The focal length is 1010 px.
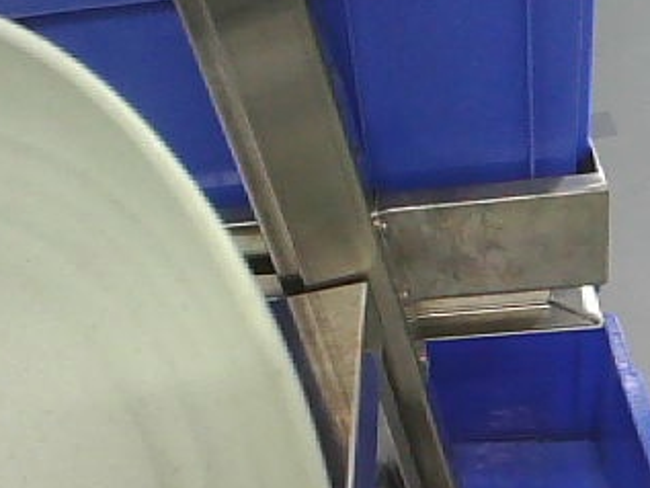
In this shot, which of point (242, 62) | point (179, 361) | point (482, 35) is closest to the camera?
point (179, 361)

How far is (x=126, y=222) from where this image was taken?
0.139 meters

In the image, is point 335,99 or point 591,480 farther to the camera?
point 591,480

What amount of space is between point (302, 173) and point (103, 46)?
6.01 inches

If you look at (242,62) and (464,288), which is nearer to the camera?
(242,62)

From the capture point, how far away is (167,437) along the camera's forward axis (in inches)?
5.60

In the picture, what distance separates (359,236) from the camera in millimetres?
583

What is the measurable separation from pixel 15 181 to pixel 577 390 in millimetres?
1205

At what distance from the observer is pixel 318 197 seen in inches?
22.50

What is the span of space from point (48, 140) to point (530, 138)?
0.522 meters

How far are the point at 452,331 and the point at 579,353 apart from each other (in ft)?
1.987

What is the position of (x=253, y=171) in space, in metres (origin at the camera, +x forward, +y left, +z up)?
(0.570, 0.040, 0.041)

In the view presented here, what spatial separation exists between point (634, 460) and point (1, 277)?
3.346 ft

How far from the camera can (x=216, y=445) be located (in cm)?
13.6

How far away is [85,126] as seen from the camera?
0.136 meters

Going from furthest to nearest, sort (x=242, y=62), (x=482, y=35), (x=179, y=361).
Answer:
(x=482, y=35) > (x=242, y=62) > (x=179, y=361)

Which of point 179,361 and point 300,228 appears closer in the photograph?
point 179,361

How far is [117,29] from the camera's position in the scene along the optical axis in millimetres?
610

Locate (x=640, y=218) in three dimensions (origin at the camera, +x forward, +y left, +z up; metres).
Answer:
(2.126, -0.661, 0.053)

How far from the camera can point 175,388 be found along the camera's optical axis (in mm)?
140

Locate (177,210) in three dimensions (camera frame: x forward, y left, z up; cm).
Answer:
(12.9, 1.9, 0.4)

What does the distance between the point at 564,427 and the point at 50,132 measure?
124.7 centimetres

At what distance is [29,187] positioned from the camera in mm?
147
